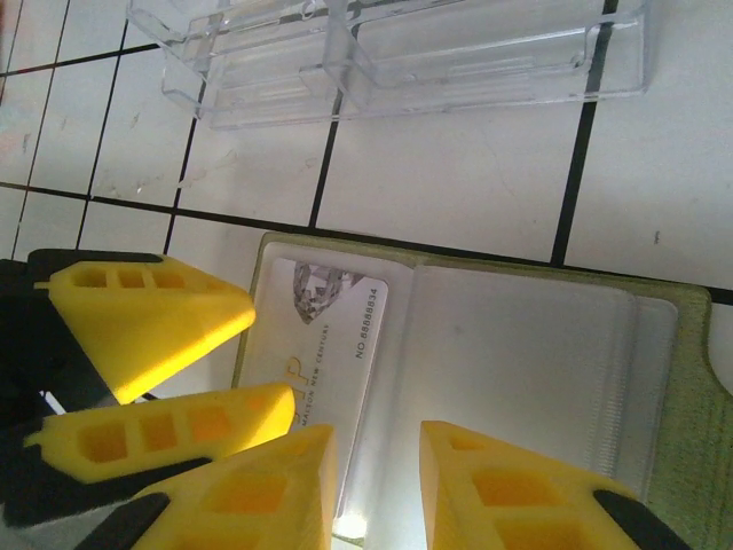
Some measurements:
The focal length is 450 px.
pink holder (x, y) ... Pink holder not found
